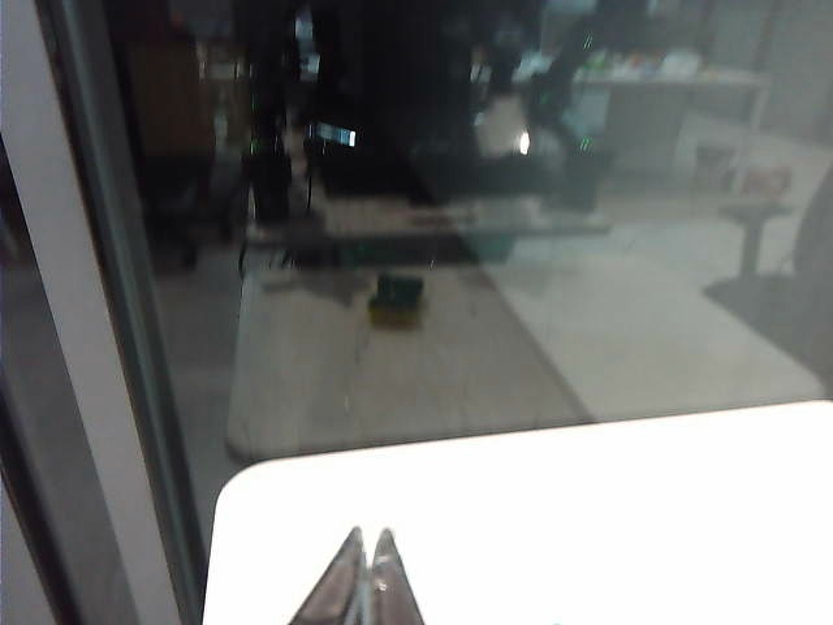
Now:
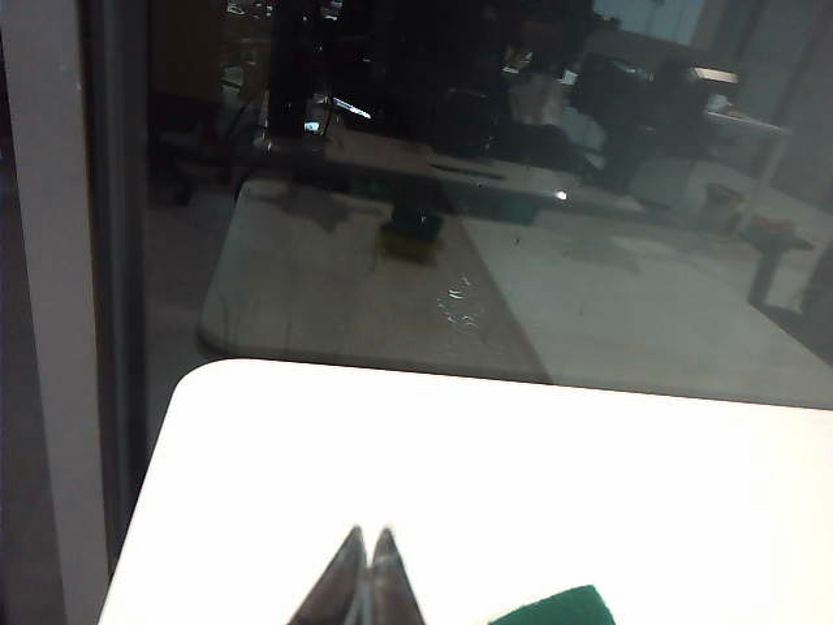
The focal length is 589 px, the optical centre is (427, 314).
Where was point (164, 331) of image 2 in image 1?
[200, 453]
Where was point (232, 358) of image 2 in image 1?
[258, 462]
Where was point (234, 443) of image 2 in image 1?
[270, 543]
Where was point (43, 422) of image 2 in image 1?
[119, 547]
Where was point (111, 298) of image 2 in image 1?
[155, 445]
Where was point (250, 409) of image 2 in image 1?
[278, 509]
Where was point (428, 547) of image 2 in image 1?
[432, 605]
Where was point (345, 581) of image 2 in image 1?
on the gripper
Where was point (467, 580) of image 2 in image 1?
out of view
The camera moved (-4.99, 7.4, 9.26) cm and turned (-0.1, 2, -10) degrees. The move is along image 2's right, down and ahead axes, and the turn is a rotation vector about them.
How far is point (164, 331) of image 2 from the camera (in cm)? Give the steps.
In image 1: (200, 453)
Lens distortion: small
With the camera's turn undone = (200, 453) rotated by (0.1, -2, 10) degrees = (155, 410)
Shift in y = 410 - 331 = 79 px
Pixels from centre = 410 - 314 = 96 px
Depth = (focal length × move down - pixels from centre × move ahead) / shift = (589 × 7.4 - 96 × 9.26) / 79 = (4358.6 - 888.96) / 79 = 3469.64 / 79 = 43.9 cm
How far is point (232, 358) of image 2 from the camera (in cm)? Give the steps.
In image 1: (258, 462)
Lens distortion: small
With the camera's turn undone = (258, 462) rotated by (0.1, -2, 10) degrees = (212, 429)
Shift in y = 429 - 358 = 71 px
Pixels from centre = 429 - 314 = 115 px
Depth = (focal length × move down - pixels from centre × move ahead) / shift = (589 × 7.4 - 115 × 9.26) / 71 = (4358.6 - 1064.9) / 71 = 3293.7 / 71 = 46.4 cm
